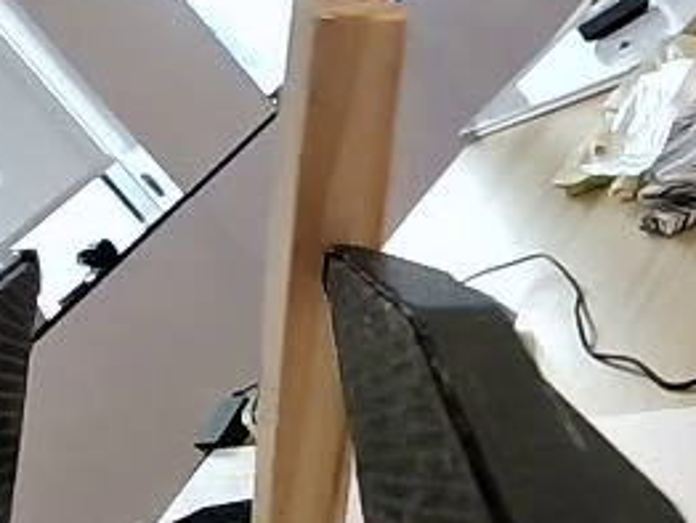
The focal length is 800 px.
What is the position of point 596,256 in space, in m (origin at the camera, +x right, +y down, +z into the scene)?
(0.227, -0.006, 0.834)

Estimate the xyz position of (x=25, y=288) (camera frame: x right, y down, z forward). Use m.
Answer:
(-0.038, 0.003, 0.090)

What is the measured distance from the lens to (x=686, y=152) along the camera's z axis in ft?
2.592

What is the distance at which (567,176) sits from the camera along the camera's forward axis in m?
1.030

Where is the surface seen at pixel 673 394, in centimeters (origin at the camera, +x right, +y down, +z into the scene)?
(21.0, 8.8, 60.4)

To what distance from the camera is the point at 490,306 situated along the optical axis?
7.9cm

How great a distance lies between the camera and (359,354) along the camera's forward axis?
3.61 inches

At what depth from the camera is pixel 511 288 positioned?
89.7 centimetres

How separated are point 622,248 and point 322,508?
0.723 m

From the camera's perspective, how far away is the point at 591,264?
82.7 cm

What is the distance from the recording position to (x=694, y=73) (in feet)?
2.848

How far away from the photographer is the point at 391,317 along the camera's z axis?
79mm

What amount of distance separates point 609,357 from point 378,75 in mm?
618

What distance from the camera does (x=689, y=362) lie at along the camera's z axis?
0.623 m
